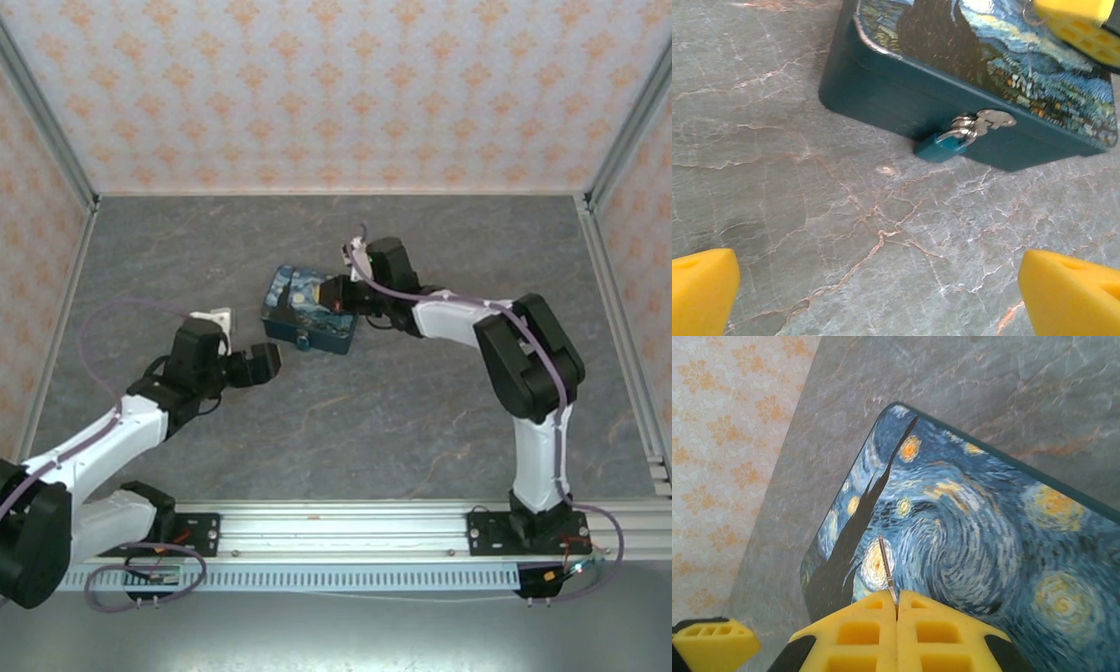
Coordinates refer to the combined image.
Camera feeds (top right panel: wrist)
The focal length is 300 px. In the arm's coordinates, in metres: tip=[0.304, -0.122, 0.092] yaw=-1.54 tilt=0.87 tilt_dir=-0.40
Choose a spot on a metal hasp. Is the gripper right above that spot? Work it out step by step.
Metal hasp: at (988, 122)
Going straight down, the gripper lands at: (813, 258)
Offset right in the picture ≈ 0.076 m
Offset up in the picture ≈ 0.068 m
Picture right, in the arm's axes = (cos(yaw), sin(yaw)) = (cos(-1.54), sin(-1.54)) = (0.031, -1.000)
Picture up, in the arm's axes = (-sin(yaw), cos(yaw)) = (1.000, 0.031)
Move = offset right × picture right + offset up × picture up = 0.076 × (0.031, -1.000) + 0.068 × (1.000, 0.031) = (0.070, -0.074) m
Goal = tip + move = (0.304, -0.122) + (0.070, -0.074) = (0.374, -0.196) m
Length of the move = √(0.070² + (-0.074)²) = 0.102 m
Lined up (within 0.02 m)? 0.102 ≥ 0.02, so no
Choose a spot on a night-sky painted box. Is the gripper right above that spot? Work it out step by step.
Night-sky painted box: at (936, 39)
Going straight down, the gripper lands at: (813, 258)
Offset right in the picture ≈ 0.034 m
Offset up in the picture ≈ 0.096 m
Picture right, in the arm's axes = (cos(yaw), sin(yaw)) = (cos(-1.54), sin(-1.54)) = (0.031, -1.000)
Picture up, in the arm's axes = (-sin(yaw), cos(yaw)) = (1.000, 0.031)
Move = offset right × picture right + offset up × picture up = 0.034 × (0.031, -1.000) + 0.096 × (1.000, 0.031) = (0.097, -0.031) m
Goal = tip + move = (0.304, -0.122) + (0.097, -0.031) = (0.401, -0.153) m
Length of the move = √(0.097² + (-0.031)²) = 0.102 m
Lined up (within 0.02 m)? 0.102 ≥ 0.02, so no
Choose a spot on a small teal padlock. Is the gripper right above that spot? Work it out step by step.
Small teal padlock: at (943, 144)
Going straight down, the gripper lands at: (813, 258)
Offset right in the picture ≈ 0.072 m
Offset up in the picture ≈ 0.066 m
Picture right, in the arm's axes = (cos(yaw), sin(yaw)) = (cos(-1.54), sin(-1.54)) = (0.031, -1.000)
Picture up, in the arm's axes = (-sin(yaw), cos(yaw)) = (1.000, 0.031)
Move = offset right × picture right + offset up × picture up = 0.072 × (0.031, -1.000) + 0.066 × (1.000, 0.031) = (0.068, -0.070) m
Goal = tip + move = (0.304, -0.122) + (0.068, -0.070) = (0.372, -0.192) m
Length of the move = √(0.068² + (-0.070)²) = 0.098 m
Lined up (within 0.02 m)? 0.098 ≥ 0.02, so no
